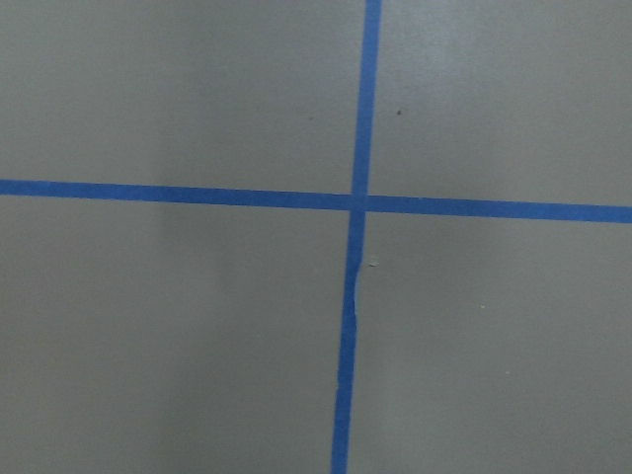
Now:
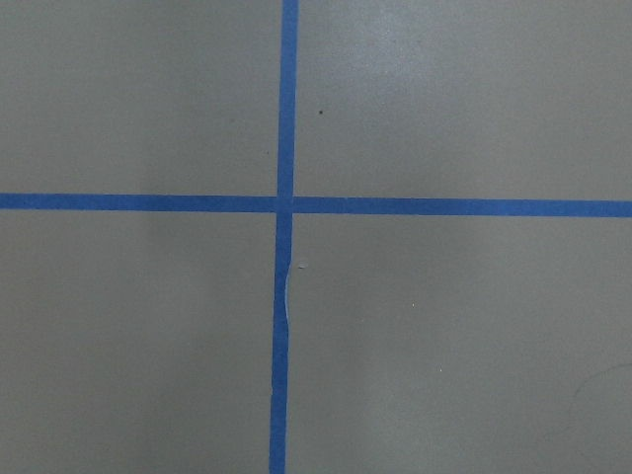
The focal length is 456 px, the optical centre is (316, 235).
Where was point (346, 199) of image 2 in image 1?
[419, 200]
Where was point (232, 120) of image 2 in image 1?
[310, 118]
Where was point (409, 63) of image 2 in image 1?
[489, 67]
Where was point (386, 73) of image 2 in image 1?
[466, 76]
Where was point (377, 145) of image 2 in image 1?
[453, 148]
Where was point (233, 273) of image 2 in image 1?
[304, 267]
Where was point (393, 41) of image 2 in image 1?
[474, 45]
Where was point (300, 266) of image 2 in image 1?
[371, 264]
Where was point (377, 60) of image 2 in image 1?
[457, 63]
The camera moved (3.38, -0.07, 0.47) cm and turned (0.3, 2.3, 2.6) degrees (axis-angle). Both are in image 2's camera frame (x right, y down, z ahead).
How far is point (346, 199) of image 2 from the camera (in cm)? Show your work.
Same point in image 1: (419, 200)
Lens distortion: small
With the camera's turn undone = (419, 200) rotated by (-0.3, -2.3, -2.6) degrees = (398, 198)
Disparity in x = 398 - 346 = 52 px
Pixels from centre = 398 - 316 = 82 px
Depth = (focal length * move right - pixels from centre * move ahead) / disparity = (456 * 3.38 - 82 * 0.47) / 52 = (1541.28 - 38.54) / 52 = 1502.74 / 52 = 28.9 cm
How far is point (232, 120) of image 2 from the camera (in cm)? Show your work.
Same point in image 1: (310, 118)
Lens distortion: small
With the camera's turn undone = (310, 118) rotated by (-0.3, -2.3, -2.6) degrees = (286, 121)
Disparity in x = 286 - 232 = 54 px
Pixels from centre = 286 - 316 = -30 px
Depth = (focal length * move right - pixels from centre * move ahead) / disparity = (456 * 3.38 - (-30) * 0.47) / 54 = (1541.28 - (-14.1)) / 54 = 1555.38 / 54 = 28.8 cm
